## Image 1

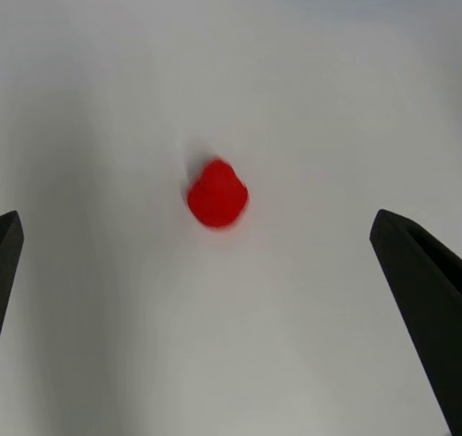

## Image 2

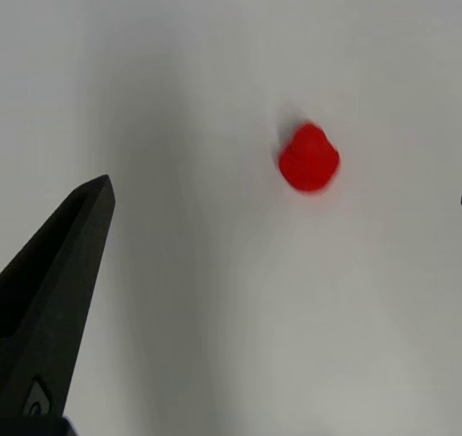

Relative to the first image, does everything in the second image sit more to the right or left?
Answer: Right.
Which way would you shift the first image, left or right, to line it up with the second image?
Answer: Right.
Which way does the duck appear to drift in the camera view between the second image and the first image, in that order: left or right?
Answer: Left.
